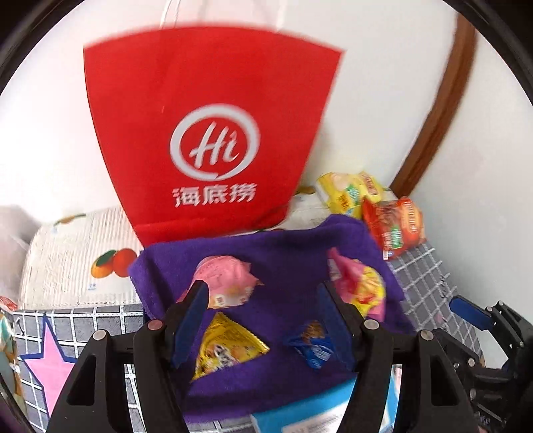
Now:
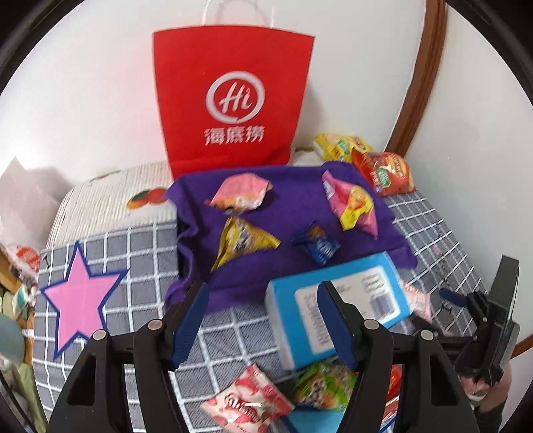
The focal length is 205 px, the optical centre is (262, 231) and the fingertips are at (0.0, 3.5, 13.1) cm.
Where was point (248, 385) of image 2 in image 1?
out of view
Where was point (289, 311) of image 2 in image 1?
out of view
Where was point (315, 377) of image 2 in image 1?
out of view
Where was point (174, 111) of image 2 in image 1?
[126, 164]
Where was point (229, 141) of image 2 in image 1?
[207, 202]
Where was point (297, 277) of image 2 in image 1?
[285, 411]
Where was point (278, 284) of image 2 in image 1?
[264, 420]
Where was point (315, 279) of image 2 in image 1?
[306, 413]
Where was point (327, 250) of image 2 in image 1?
[324, 354]
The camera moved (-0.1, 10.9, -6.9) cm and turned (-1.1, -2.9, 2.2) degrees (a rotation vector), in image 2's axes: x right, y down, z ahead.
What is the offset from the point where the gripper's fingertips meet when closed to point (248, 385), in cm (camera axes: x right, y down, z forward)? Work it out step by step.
In image 1: out of view, so can't triangulate
Estimated depth ≈ 15.9 cm
Right of the camera ≈ -1.4 cm
Down from the camera ≈ 15.1 cm
From the fingertips = (right, down, depth) − fingertips = (-1.4, 15.1, 15.9) − (0.0, 3.5, 13.1) = (-1.4, 11.6, 2.8) cm
Between the fingers? no
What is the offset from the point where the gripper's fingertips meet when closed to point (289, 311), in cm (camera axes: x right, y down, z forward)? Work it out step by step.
In image 1: out of view, so can't triangulate
Estimated depth ≈ 17.1 cm
Right of the camera ≈ 2.4 cm
Down from the camera ≈ 7.1 cm
From the fingertips = (right, down, depth) − fingertips = (2.4, 7.1, 17.1) − (0.0, 3.5, 13.1) = (2.4, 3.6, 4.0) cm
Between the fingers? no
